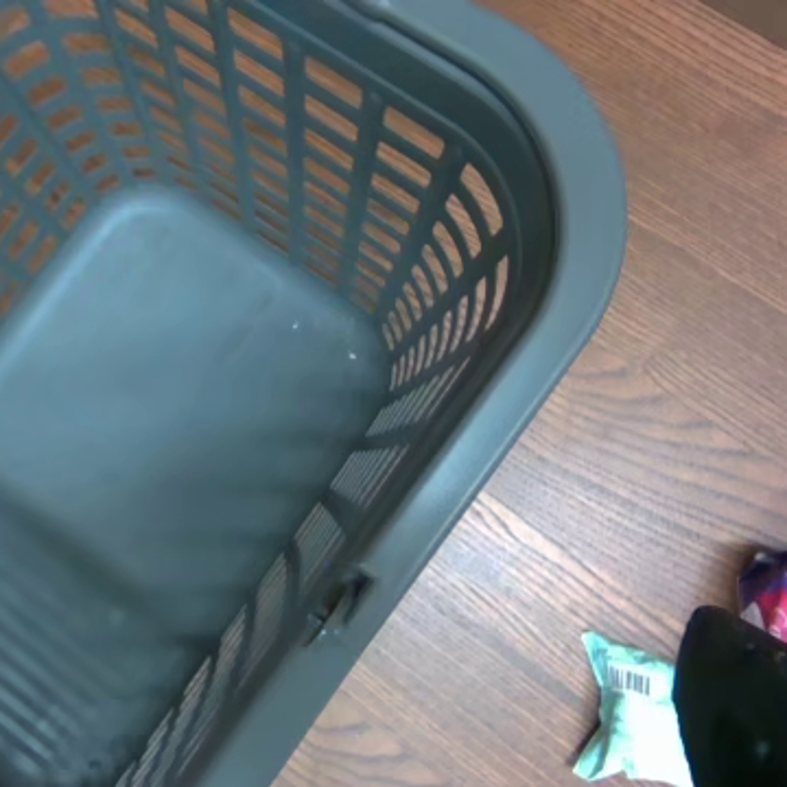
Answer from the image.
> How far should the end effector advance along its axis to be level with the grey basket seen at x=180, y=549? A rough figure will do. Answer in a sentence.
Projected onto the approach axis, the distance from the fingertips to the grey basket seen at x=180, y=549 comes to 30 centimeters.
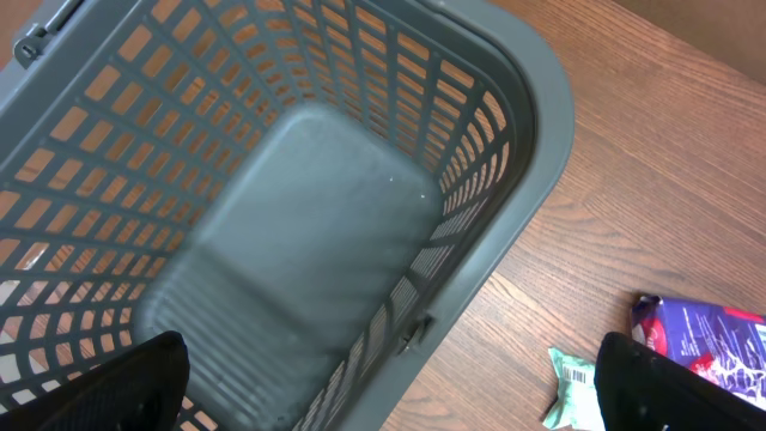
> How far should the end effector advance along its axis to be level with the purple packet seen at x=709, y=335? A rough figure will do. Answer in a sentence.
Projected onto the approach axis, the distance from the fingertips to the purple packet seen at x=709, y=335 comes to 22 centimeters.
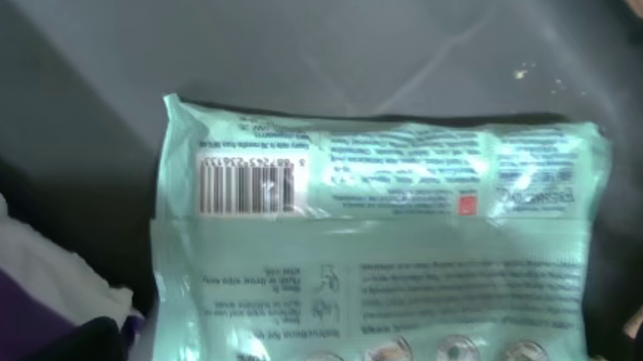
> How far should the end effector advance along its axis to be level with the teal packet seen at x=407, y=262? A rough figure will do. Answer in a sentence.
Projected onto the approach axis, the distance from the fingertips to the teal packet seen at x=407, y=262 comes to 5 centimeters.
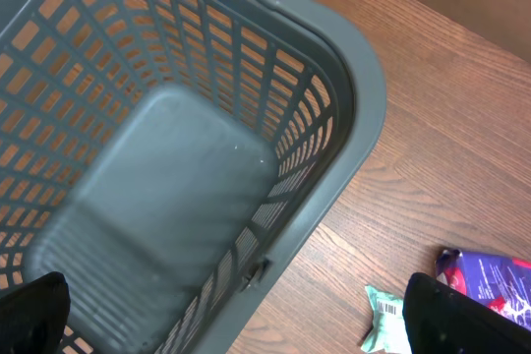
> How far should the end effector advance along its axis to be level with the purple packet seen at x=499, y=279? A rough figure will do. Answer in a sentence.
Projected onto the approach axis, the distance from the fingertips to the purple packet seen at x=499, y=279 comes to 22 centimeters.
